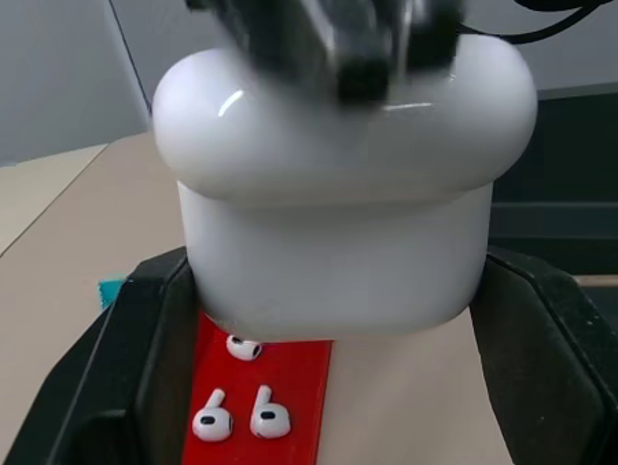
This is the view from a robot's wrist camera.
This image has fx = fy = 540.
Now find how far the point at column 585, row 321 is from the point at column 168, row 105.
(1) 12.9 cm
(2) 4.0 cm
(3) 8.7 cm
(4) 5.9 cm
(4) 5.9 cm

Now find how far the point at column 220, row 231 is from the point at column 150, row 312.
1.6 cm

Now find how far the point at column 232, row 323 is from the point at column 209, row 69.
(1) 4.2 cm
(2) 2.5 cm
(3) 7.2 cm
(1) 4.2 cm

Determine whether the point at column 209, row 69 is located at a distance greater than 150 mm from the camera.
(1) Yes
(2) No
(2) No

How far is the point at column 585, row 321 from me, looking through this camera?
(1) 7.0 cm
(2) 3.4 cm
(1) 7.0 cm

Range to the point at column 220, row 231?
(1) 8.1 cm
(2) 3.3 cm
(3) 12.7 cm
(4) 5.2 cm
(1) 8.1 cm

